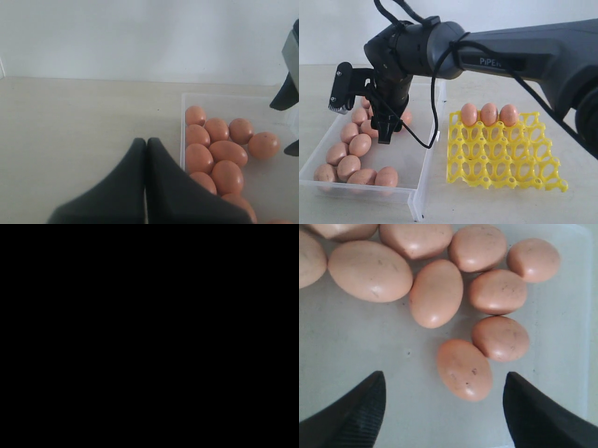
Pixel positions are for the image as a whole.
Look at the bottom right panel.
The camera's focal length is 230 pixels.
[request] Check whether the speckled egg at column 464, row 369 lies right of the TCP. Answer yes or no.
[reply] Yes.
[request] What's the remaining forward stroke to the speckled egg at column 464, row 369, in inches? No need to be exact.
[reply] 2 in.
